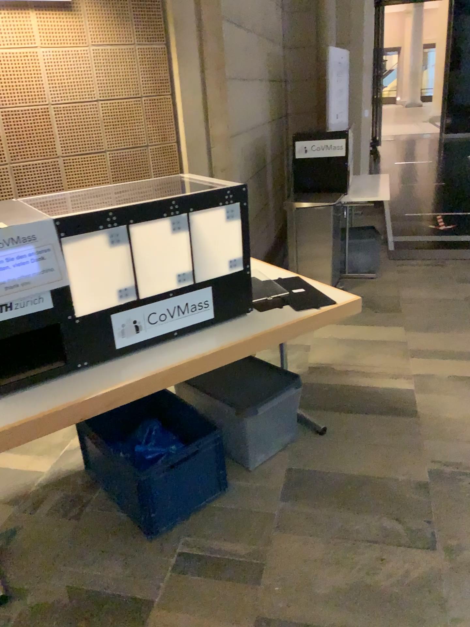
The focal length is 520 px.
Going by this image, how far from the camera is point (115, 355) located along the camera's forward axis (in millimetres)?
1811

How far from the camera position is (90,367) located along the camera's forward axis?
1766 mm

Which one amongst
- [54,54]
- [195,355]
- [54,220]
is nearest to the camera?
[54,220]

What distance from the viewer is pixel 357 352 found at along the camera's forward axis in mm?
3264

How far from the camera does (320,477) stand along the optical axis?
2.25 m

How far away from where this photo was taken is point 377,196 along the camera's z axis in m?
4.62

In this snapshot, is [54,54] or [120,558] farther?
[54,54]

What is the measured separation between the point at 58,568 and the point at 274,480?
0.91 m

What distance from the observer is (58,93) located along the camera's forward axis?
2566 mm

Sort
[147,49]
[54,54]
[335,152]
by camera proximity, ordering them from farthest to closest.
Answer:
[335,152]
[147,49]
[54,54]

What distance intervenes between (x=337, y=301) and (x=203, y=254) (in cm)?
61

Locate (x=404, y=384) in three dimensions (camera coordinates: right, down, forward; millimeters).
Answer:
(946, 433, 2902)

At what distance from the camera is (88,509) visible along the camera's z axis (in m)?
2.19

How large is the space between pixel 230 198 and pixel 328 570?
4.45 ft

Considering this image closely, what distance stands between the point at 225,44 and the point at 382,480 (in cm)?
338

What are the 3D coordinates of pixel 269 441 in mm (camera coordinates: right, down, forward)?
(162, 615, 2393)

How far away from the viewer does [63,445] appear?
8.40 feet

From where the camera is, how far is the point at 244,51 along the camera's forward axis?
14.1 feet

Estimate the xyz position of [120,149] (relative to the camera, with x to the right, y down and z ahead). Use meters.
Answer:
(-0.62, -0.85, 2.83)

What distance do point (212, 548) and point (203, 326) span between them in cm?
83

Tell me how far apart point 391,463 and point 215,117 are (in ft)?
6.96

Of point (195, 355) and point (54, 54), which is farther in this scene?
point (54, 54)
